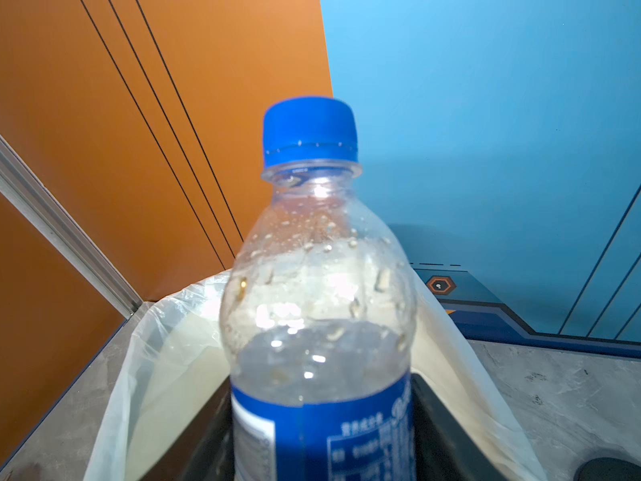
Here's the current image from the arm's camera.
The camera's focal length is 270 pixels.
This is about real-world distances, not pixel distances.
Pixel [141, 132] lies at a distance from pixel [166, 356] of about 318 millimeters.
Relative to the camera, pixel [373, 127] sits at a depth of 310 millimeters.
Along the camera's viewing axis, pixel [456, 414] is 166 millimeters out.
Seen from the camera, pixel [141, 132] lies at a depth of 397 millimeters.
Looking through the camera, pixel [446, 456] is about 63 millimeters away.
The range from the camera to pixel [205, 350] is 272 millimeters.
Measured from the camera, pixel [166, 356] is 240 millimeters away.
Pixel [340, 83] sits 289 millimeters from the camera.
